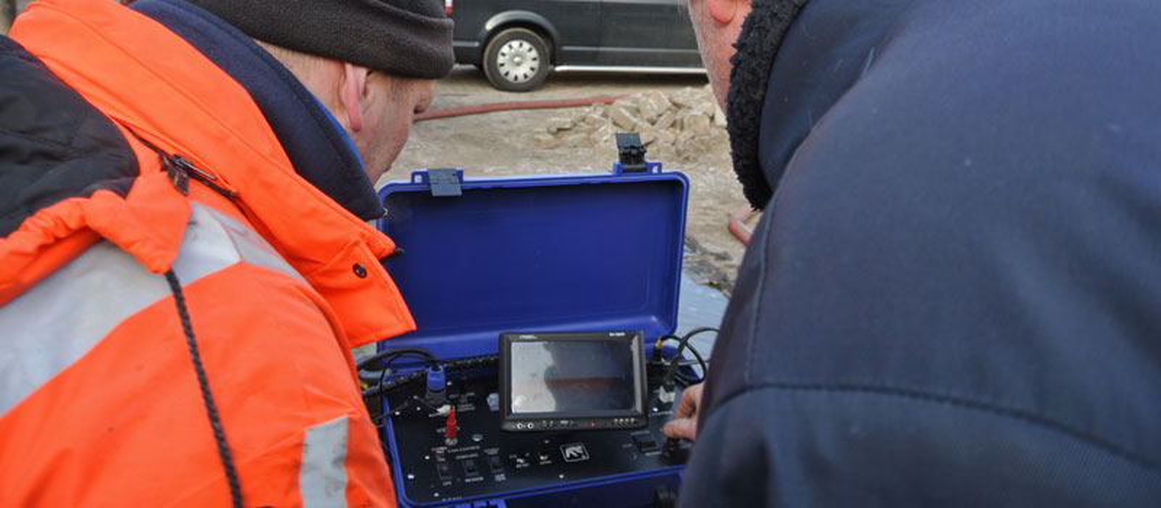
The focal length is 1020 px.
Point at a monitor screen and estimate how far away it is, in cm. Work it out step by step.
Location: (572, 376)
Endpoints: (501, 378), (643, 375)
Span in pixels = sqrt((643 - 501)^2 + (378 - 375)^2) = 142 px
True span: about 17.8 cm
Depth = focal length * true span / span in pixels = 1020 * 17.8 / 142 = 127.9 cm
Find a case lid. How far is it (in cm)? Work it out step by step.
Location: (536, 253)
Endpoints: (385, 264), (681, 244)
Span in pixels = sqrt((681 - 385)^2 + (264 - 244)^2) = 297 px
True span: about 39.5 cm
Depth = focal length * true span / span in pixels = 1020 * 39.5 / 297 = 135.7 cm
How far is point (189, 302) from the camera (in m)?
0.835
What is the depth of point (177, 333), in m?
0.828
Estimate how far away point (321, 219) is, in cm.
96.1
